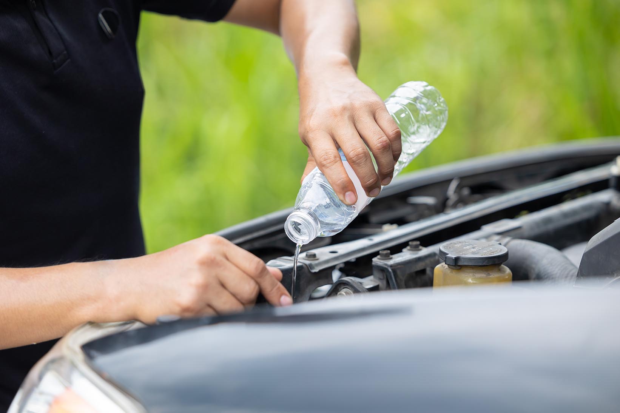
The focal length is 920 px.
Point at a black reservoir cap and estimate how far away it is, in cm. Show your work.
Pixel: (472, 252)
Opposite edges: (439, 251), (507, 253)
Apparent span = sqrt((507 - 439)**2 + (253 - 251)**2) = 68 px
Actual span ~ 6.3 cm
Distance from the camera = focal length * actual span / apparent span = 920 * 6.3 / 68 = 85.2 cm
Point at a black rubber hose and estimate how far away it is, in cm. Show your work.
Pixel: (539, 262)
Opposite edges: (503, 243), (576, 275)
Apparent span = sqrt((576 - 503)**2 + (275 - 243)**2) = 80 px
Actual span ~ 8.1 cm
Distance from the camera = focal length * actual span / apparent span = 920 * 8.1 / 80 = 93.2 cm
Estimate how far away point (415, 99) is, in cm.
118.3
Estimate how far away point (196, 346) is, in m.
0.705
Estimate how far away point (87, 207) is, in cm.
105.8
